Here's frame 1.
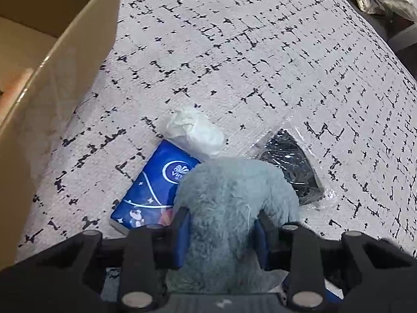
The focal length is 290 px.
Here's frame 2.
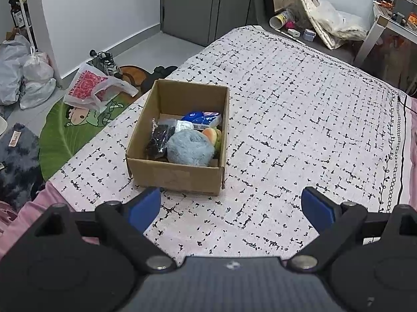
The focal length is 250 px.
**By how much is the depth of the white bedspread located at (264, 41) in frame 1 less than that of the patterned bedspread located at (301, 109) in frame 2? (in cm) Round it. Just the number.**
28

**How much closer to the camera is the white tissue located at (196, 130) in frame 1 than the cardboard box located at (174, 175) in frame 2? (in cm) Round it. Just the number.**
17

